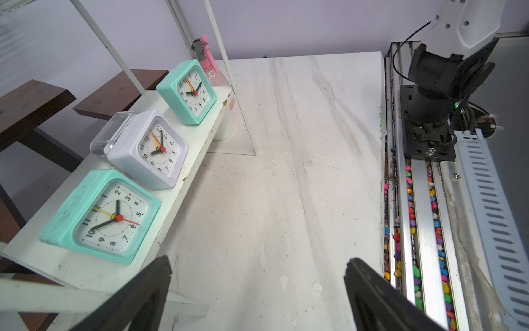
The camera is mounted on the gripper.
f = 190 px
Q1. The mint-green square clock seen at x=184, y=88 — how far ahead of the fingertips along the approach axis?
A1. 19.4 cm.

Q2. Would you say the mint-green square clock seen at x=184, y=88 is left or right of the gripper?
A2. Left.

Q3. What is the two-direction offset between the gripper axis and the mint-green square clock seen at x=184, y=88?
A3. 9.8 cm to the left; 5.9 cm up.

